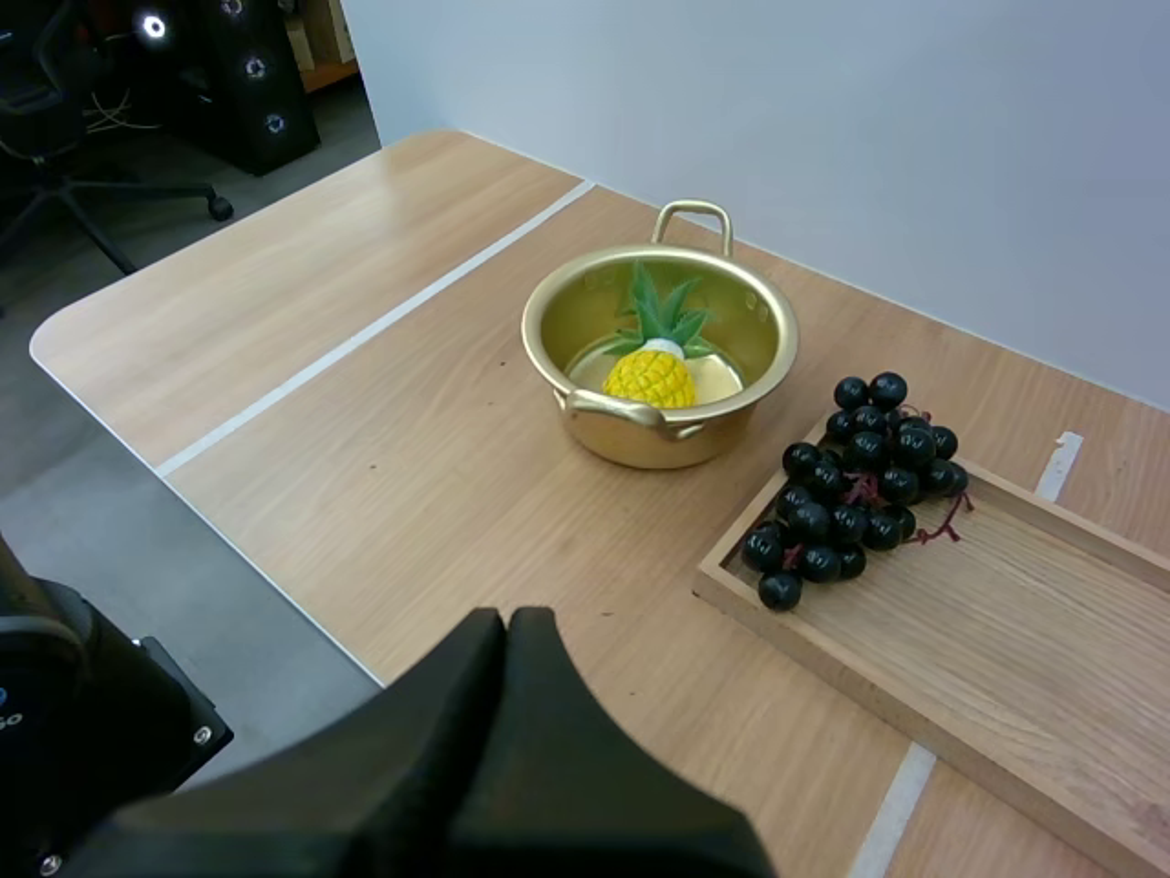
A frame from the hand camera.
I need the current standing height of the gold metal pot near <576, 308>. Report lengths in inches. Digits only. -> 3.5
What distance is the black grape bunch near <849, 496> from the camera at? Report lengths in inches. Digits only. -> 15.1
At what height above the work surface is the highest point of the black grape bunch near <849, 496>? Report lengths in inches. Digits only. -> 2.5
